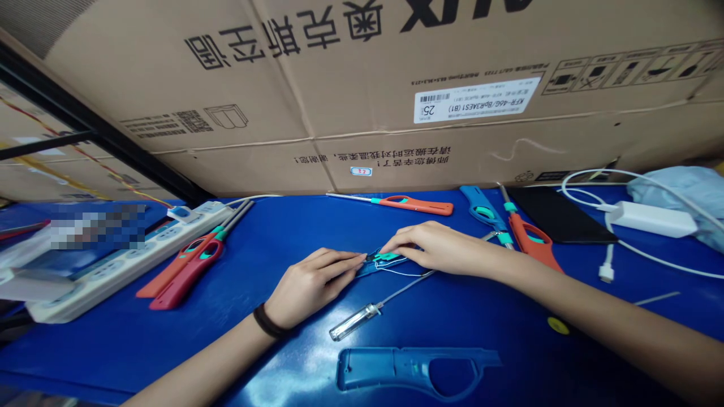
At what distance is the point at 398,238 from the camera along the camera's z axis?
0.222 meters

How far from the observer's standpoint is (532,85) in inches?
8.76

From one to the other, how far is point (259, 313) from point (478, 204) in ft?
1.255

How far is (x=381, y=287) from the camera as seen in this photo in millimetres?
246

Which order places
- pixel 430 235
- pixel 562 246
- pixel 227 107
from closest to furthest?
1. pixel 430 235
2. pixel 562 246
3. pixel 227 107

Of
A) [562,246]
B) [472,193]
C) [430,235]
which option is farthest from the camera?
[472,193]

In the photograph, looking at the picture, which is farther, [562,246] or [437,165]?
[437,165]

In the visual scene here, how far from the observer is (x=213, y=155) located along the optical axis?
37.2 centimetres

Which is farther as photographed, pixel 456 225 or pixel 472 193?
pixel 472 193

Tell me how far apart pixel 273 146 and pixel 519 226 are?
44.8 centimetres

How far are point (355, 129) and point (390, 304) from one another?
0.330 m

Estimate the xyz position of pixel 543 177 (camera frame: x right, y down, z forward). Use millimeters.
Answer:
(347, -67, 361)

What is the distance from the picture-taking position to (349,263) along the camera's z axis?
9.39 inches

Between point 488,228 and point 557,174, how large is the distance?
212mm

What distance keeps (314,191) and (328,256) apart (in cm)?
25.2

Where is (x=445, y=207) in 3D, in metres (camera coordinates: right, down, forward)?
(0.142, 0.009, 0.331)

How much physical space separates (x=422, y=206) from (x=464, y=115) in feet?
0.637

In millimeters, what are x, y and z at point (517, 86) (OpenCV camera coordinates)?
(185, -191, 225)

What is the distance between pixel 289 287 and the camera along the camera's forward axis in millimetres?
201

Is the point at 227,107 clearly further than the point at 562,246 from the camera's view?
Yes

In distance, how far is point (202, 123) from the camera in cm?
30.8

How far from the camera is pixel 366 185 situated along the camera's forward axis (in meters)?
0.404

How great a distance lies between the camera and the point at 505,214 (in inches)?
12.31
